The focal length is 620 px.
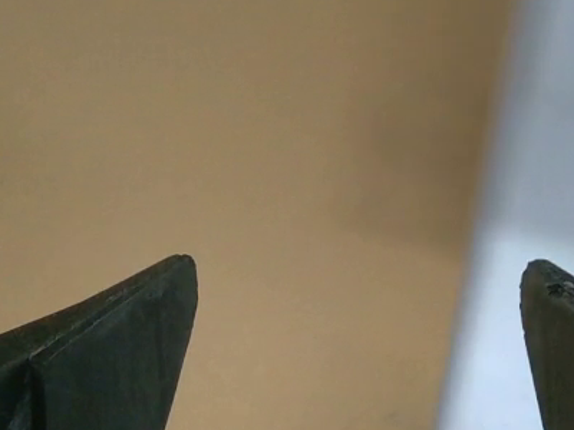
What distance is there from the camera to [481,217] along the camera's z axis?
0.261 m

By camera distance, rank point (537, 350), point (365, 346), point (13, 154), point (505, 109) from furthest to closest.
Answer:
1. point (13, 154)
2. point (365, 346)
3. point (505, 109)
4. point (537, 350)

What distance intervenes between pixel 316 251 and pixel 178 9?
12.2cm

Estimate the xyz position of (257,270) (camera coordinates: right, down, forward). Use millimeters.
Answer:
(-12, 25, 285)

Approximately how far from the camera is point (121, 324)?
11.4 centimetres

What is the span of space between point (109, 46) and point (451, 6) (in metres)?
0.151

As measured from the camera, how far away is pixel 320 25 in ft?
0.875

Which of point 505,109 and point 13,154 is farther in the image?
point 13,154

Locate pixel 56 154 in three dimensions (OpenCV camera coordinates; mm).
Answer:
(-102, -28, 298)

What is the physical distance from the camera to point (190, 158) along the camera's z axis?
285mm

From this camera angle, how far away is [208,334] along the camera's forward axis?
0.960 feet

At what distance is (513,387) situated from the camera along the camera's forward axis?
27.1 centimetres

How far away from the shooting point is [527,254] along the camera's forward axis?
0.865ft

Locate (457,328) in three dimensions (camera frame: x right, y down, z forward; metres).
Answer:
(0.073, 0.049, 0.262)

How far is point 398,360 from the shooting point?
27.7 centimetres

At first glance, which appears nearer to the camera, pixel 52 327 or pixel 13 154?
pixel 52 327

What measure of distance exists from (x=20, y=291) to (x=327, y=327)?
14.4 cm

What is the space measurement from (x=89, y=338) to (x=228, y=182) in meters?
0.184

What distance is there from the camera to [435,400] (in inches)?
10.83

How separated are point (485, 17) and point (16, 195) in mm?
224

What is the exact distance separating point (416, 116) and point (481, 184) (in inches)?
1.57

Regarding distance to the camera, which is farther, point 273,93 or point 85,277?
point 85,277

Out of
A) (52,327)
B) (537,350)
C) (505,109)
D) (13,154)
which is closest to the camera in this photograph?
(52,327)
